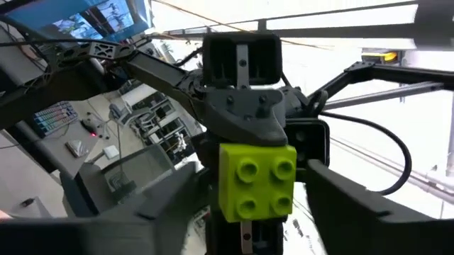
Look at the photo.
<question>How long is a straight line from the fingertips to the green block located at (257, 170)?</question>
<answer>1.3 cm</answer>
